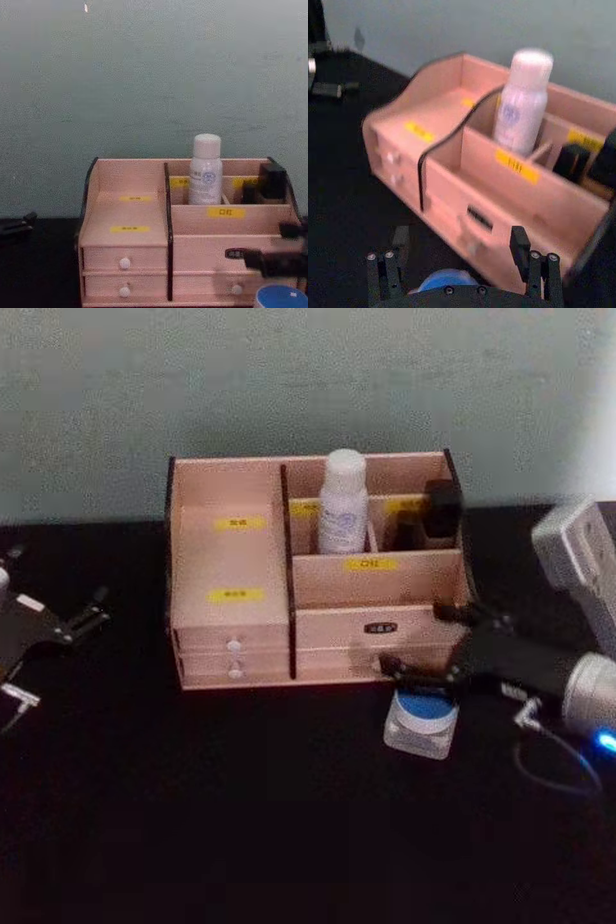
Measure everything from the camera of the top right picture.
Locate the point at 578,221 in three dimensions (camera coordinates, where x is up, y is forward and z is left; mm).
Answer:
(-59, 228, -103)

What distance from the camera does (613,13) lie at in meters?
0.32

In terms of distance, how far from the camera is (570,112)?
31.1 centimetres

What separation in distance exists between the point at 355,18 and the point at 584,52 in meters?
0.64

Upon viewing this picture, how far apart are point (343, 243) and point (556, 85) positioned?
1.237ft

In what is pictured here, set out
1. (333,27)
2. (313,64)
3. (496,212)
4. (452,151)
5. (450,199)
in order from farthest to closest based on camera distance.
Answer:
(333,27) → (313,64) → (452,151) → (450,199) → (496,212)

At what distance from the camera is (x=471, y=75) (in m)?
0.39

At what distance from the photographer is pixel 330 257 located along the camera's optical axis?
0.870 feet

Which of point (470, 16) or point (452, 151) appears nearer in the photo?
point (452, 151)

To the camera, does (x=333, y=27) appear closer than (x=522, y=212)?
No

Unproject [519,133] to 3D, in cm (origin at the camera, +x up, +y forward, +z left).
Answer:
(2.0, 25.1, -5.6)

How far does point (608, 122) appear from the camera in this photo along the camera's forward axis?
0.935 ft

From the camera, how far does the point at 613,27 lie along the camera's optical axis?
0.33m

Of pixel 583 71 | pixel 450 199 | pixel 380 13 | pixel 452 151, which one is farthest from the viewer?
pixel 380 13

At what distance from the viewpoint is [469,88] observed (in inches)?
16.11

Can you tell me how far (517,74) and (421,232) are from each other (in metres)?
0.20

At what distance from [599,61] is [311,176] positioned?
17.23 inches

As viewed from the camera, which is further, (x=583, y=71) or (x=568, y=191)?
(x=583, y=71)

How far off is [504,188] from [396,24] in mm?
517

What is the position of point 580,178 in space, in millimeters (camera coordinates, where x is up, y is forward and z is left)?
(-23, 245, -112)

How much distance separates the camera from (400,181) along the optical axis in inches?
13.12

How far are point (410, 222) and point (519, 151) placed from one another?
0.16m

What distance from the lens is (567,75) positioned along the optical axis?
391mm
